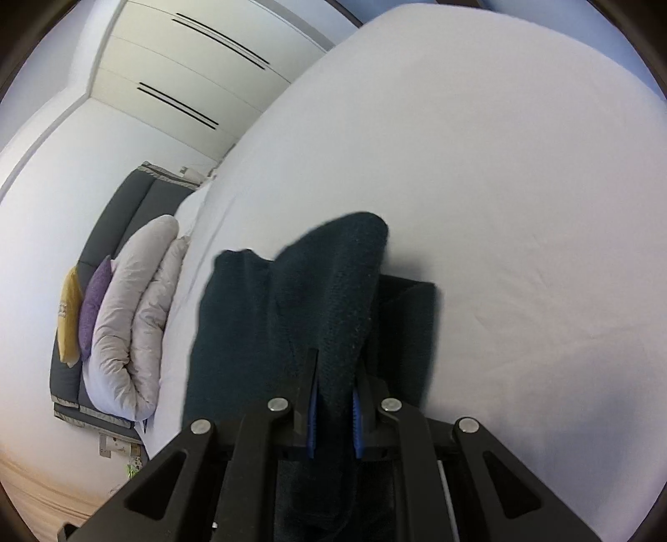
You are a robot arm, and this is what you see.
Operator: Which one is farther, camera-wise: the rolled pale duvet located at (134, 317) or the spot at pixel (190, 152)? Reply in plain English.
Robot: the spot at pixel (190, 152)
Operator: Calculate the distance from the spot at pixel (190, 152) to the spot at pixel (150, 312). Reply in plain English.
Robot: Somewhere around 194.2 centimetres.
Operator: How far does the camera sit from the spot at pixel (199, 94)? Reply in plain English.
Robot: Estimated at 145.1 centimetres.
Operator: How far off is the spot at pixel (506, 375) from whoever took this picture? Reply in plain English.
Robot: 9.0 centimetres or so.
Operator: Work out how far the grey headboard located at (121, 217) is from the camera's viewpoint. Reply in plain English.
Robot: Roughly 129.0 centimetres.
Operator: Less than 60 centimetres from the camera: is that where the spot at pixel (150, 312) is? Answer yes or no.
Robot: No
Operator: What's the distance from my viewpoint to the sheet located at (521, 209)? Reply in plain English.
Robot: It's 10.8 centimetres away.
